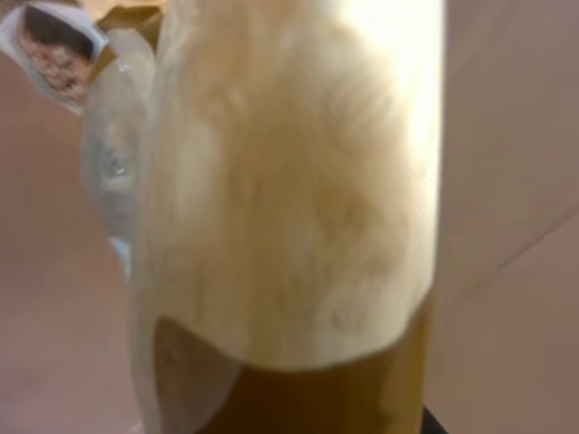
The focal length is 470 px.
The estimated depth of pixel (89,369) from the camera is 0.43 m.
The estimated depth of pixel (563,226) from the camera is 0.33 m.
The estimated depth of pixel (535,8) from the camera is 0.29 m.
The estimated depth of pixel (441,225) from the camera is 0.39 m.
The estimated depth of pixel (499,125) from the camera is 0.33 m.
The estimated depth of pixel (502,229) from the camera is 0.36 m.
